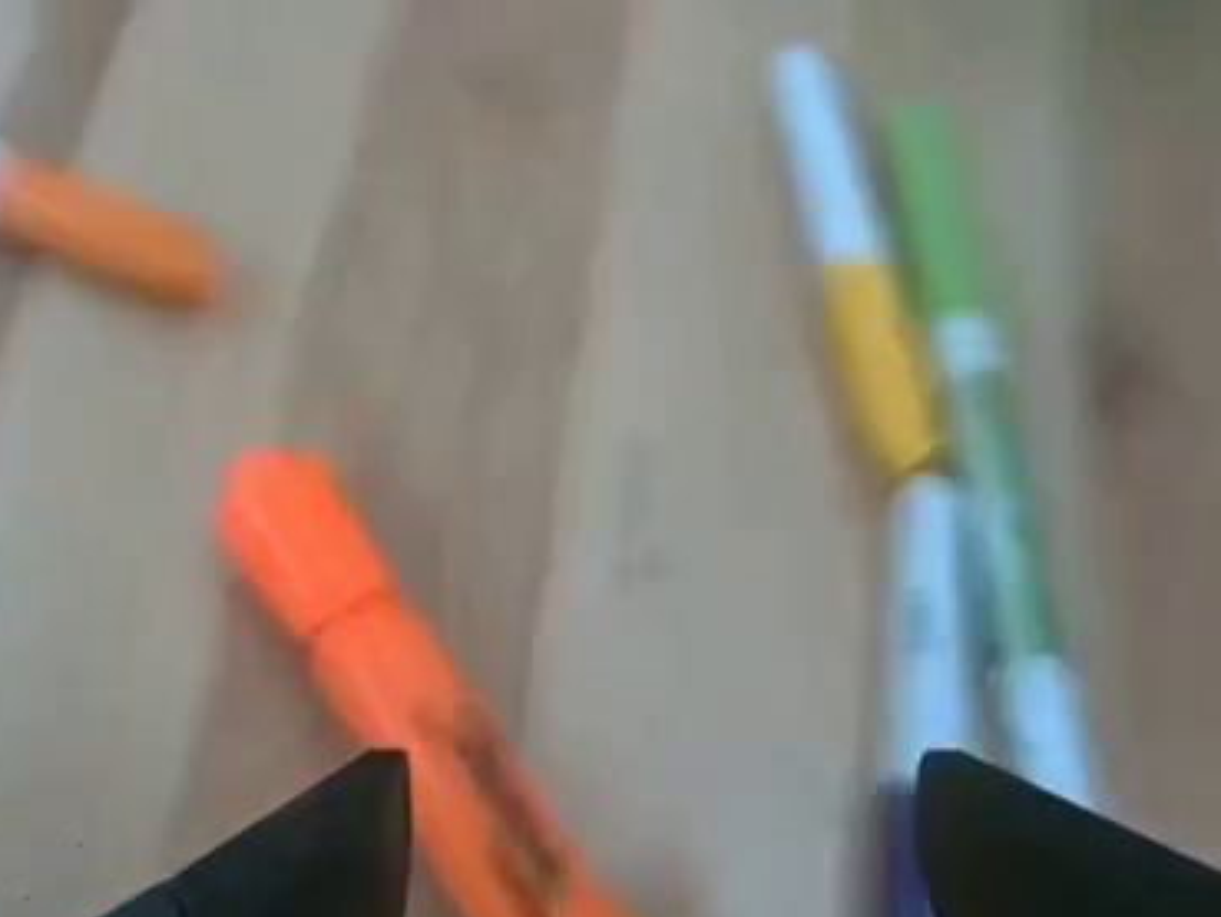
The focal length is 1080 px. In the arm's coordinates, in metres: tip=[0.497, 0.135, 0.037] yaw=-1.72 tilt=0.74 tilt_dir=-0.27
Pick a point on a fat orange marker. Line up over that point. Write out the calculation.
Fat orange marker: pixel (464, 796)
Spot straight below the gripper: (599, 852)
Offset right in the picture ~ -0.019 m
Offset up in the picture ~ 0.004 m
Picture right, in the arm's axes = (cos(yaw), sin(yaw)) = (cos(-1.72), sin(-1.72)) = (-0.149, -0.989)
Picture up, in the arm's axes = (-sin(yaw), cos(yaw)) = (0.989, -0.149)
Move = offset right * picture right + offset up * picture up = -0.019 * (-0.149, -0.989) + 0.004 * (0.989, -0.149) = (0.007, 0.018) m
Goal = tip + move = (0.497, 0.135) + (0.007, 0.018) = (0.504, 0.153) m
Length of the move = sqrt(0.007**2 + 0.018**2) = 0.019 m
Lined up before moving (within 0.02 m)? 0.019 < 0.02, so yes
